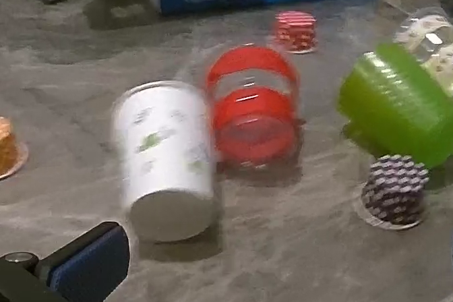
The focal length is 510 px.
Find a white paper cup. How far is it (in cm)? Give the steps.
Position in the image: (160, 121)
Edges: (156, 82), (176, 240)
Apparent span = √((176 − 156)² + (240 − 82)²) = 159 px
Physical span ≈ 9.7 cm
Distance from the camera = focal length × physical span ÷ apparent span = 510 × 9.7 ÷ 159 = 31.1 cm
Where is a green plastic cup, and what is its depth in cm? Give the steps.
Position in the image: (389, 97)
Edges: (356, 63), (446, 158)
Apparent span = √((446 − 356)² + (158 − 63)²) = 131 px
Physical span ≈ 9.6 cm
Distance from the camera = focal length × physical span ÷ apparent span = 510 × 9.6 ÷ 131 = 37.4 cm
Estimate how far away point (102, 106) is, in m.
0.398
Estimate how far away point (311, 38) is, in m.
0.503
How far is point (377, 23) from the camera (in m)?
0.582
